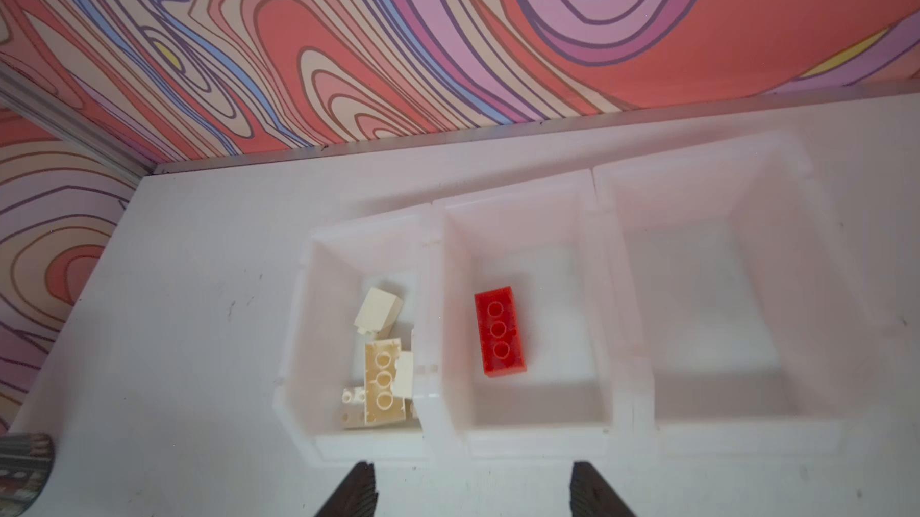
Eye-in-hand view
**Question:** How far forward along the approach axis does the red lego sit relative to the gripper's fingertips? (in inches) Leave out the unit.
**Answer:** 6.7

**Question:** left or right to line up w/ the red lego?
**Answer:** right

